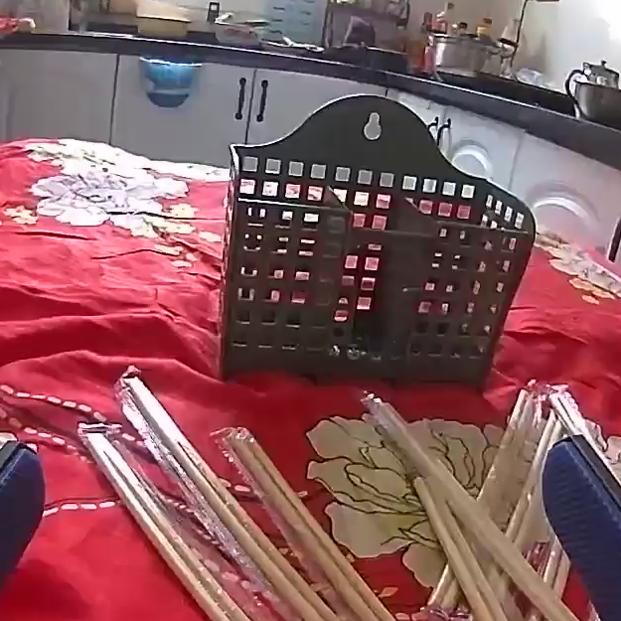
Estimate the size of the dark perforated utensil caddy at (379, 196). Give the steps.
Actual size ≈ 17.4 cm
Opposite edges: (374, 377), (383, 98)
Apparent size = sqrt((383 - 374)^2 + (377 - 98)^2) = 279 px
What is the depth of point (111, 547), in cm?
21.0
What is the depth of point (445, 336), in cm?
36.2
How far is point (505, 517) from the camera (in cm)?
26.3
